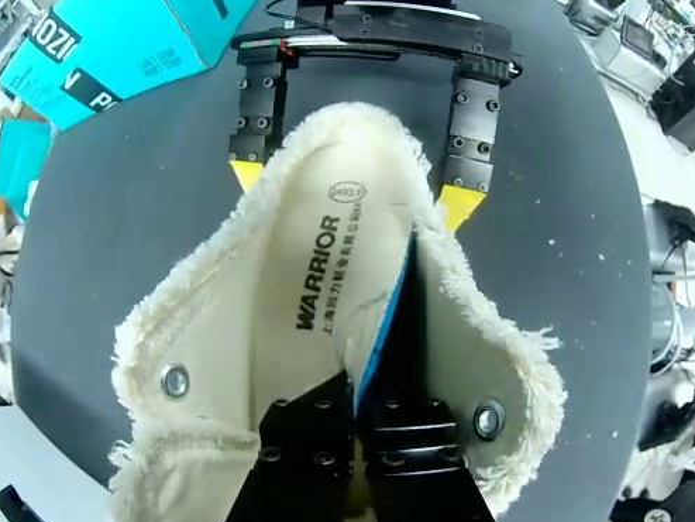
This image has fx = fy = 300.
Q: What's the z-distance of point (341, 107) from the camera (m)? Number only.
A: 0.119
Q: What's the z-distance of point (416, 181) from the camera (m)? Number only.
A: 0.111
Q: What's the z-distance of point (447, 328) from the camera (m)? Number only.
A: 0.085
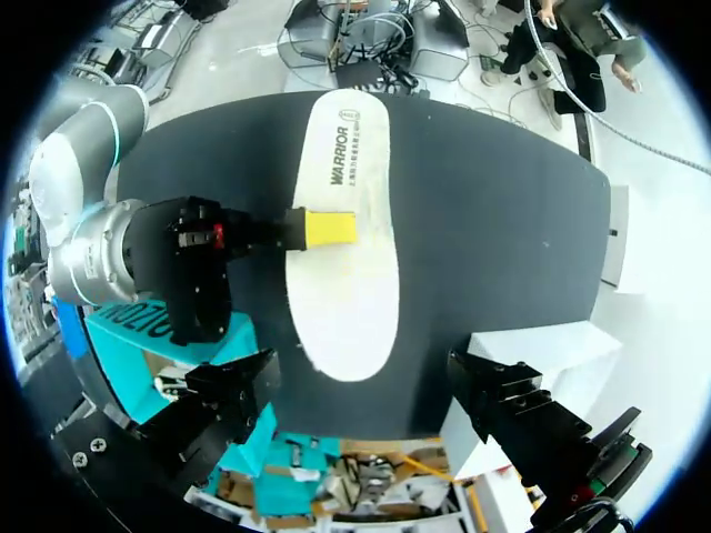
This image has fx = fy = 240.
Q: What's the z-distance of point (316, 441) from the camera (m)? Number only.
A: 1.087
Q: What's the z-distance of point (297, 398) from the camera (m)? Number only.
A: 0.410
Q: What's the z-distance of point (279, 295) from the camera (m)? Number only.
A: 0.355
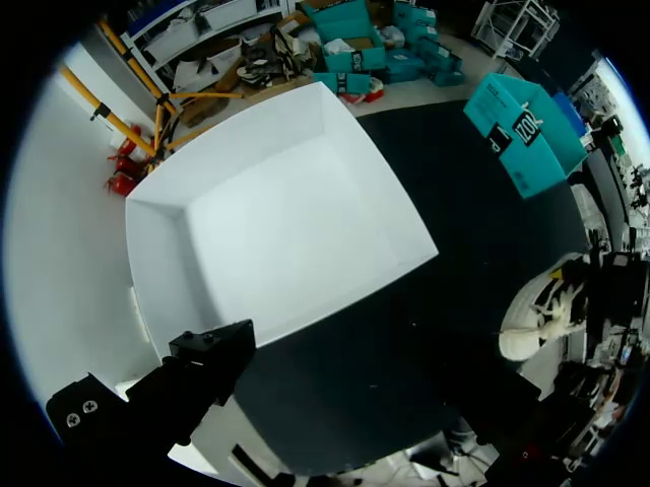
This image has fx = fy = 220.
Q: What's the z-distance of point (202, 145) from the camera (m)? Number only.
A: 0.261
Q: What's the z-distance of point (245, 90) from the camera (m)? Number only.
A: 1.188
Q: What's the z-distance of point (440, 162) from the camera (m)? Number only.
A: 0.377
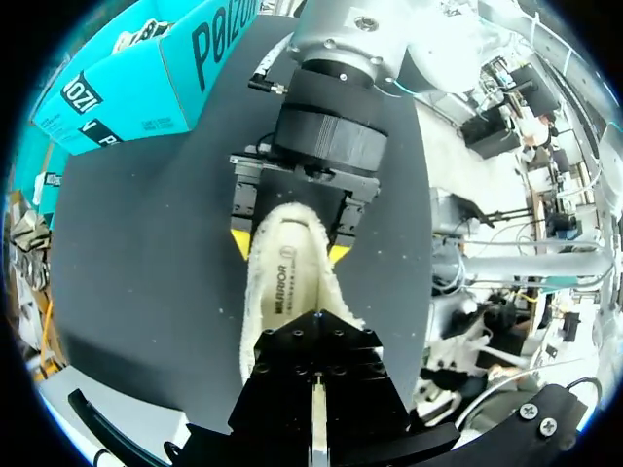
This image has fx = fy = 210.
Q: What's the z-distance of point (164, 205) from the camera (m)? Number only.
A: 0.190
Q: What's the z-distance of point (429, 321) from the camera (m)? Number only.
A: 0.818
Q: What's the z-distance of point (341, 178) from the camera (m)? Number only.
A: 0.162
